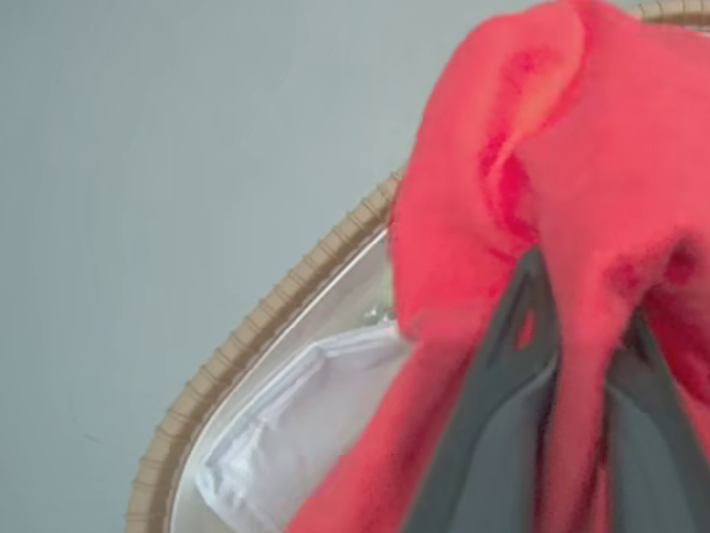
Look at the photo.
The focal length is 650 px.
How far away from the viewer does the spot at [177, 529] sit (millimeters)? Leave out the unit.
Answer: 225
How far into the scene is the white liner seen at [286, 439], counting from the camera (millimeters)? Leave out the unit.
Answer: 245
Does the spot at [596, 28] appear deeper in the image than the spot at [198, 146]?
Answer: No
